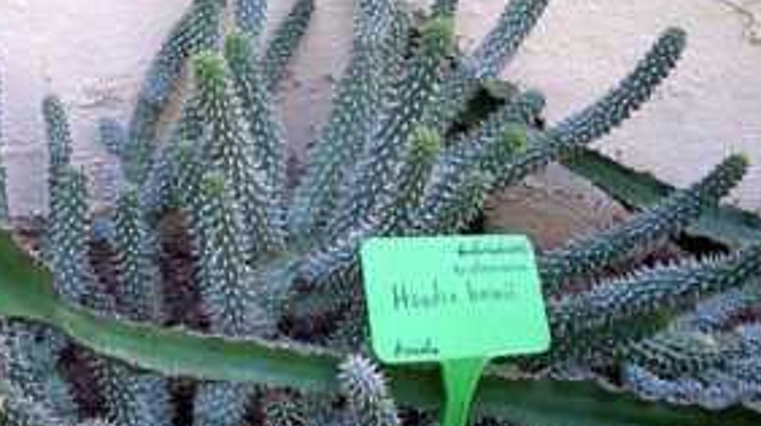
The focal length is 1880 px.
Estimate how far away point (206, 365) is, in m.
1.074
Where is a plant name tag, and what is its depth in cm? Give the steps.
Pixel: (454, 297)
Edge pixels: (368, 292), (541, 303)
Apparent span = √((541 - 368)² + (303 - 292)²) = 173 px
Real span ≈ 10.0 cm
Depth = focal length × real span / apparent span = 1880 × 10.0 / 173 = 108.7 cm
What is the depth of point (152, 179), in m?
1.333
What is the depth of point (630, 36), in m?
1.467
